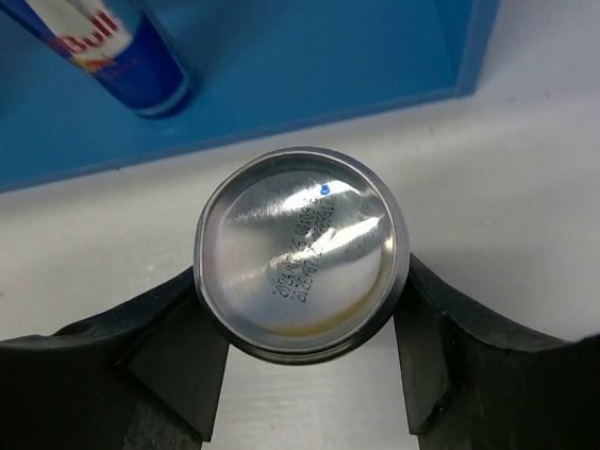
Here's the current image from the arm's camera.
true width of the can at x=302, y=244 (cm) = 5.1
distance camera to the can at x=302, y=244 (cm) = 10.0
